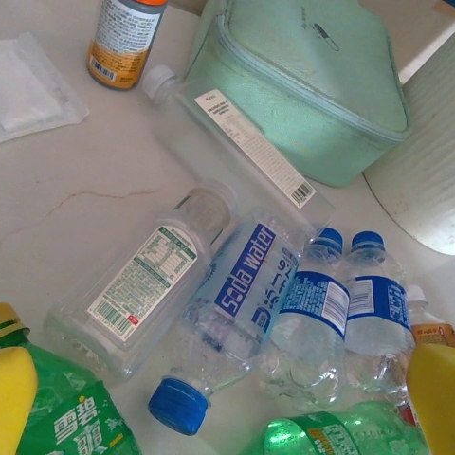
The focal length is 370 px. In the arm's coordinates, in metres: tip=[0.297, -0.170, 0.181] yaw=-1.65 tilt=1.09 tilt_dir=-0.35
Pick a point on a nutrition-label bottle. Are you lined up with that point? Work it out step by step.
Nutrition-label bottle: at (128, 24)
Spot straight below the gripper: (113, 413)
Error right in the picture ≈ -0.034 m (measured in the arm's xy plane; from this camera angle, the point appears right of the landing spot)
Error up in the picture ≈ 0.273 m
Picture right, in the arm's axes = (cos(yaw), sin(yaw)) = (cos(-1.65), sin(-1.65)) = (-0.079, -0.997)
Picture up, in the arm's axes = (-sin(yaw), cos(yaw)) = (0.997, -0.079)
Move = error right × picture right + error up × picture up = -0.034 × (-0.079, -0.997) + 0.273 × (0.997, -0.079) = (0.275, 0.012) m
New position = tip + move = (0.297, -0.170) + (0.275, 0.012) = (0.572, -0.158) m
Length of the move = √(0.275² + 0.012²) = 0.275 m
Lined up (within 0.02 m)? 0.275 ≥ 0.02, so no
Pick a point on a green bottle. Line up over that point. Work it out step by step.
Green bottle: at (75, 419)
Spot straight below the gripper: (113, 413)
Error right in the picture ≈ -0.018 m
Error up in the picture ≈ -0.004 m
Picture right, in the arm's axes = (cos(yaw), sin(yaw)) = (cos(-1.65), sin(-1.65)) = (-0.079, -0.997)
Picture up, in the arm's axes = (-sin(yaw), cos(yaw)) = (0.997, -0.079)
Move = error right × picture right + error up × picture up = -0.018 × (-0.079, -0.997) + (-0.004) × (0.997, -0.079) = (-0.003, 0.018) m
New position = tip + move = (0.297, -0.170) + (-0.003, 0.018) = (0.294, -0.152) m
Length of the move = √((-0.003)² + 0.018²) = 0.018 m
Lined up before moving (within 0.02 m)? 0.018 < 0.02, so yes
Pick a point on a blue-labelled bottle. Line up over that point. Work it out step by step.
Blue-labelled bottle: at (223, 329)
Spot straight below the gripper: (113, 413)
Error right in the picture ≈ 0.058 m
Error up in the picture ≈ 0.048 m
Picture right, in the arm's axes = (cos(yaw), sin(yaw)) = (cos(-1.65), sin(-1.65)) = (-0.079, -0.997)
Picture up, in the arm's axes = (-sin(yaw), cos(yaw)) = (0.997, -0.079)
Move = error right × picture right + error up × picture up = 0.058 × (-0.079, -0.997) + 0.048 × (0.997, -0.079) = (0.043, -0.062) m
New position = tip + move = (0.297, -0.170) + (0.043, -0.062) = (0.340, -0.232) m
Length of the move = √(0.043² + (-0.062)²) = 0.075 m
Lined up before moving (within 0.02 m)? 0.075 ≥ 0.02, so no
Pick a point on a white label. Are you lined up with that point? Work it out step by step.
White label: at (244, 133)
Spot straight below the gripper: (113, 413)
Error right in the picture ≈ 0.076 m
Error up in the picture ≈ 0.213 m
Picture right, in the arm's axes = (cos(yaw), sin(yaw)) = (cos(-1.65), sin(-1.65)) = (-0.079, -0.997)
Picture up, in the arm's axes = (-sin(yaw), cos(yaw)) = (0.997, -0.079)
Move = error right × picture right + error up × picture up = 0.076 × (-0.079, -0.997) + 0.213 × (0.997, -0.079) = (0.206, -0.093) m
New position = tip + move = (0.297, -0.170) + (0.206, -0.093) = (0.503, -0.263) m
Length of the move = √(0.206² + (-0.093)²) = 0.226 m
Lined up (within 0.02 m)? 0.226 ≥ 0.02, so no
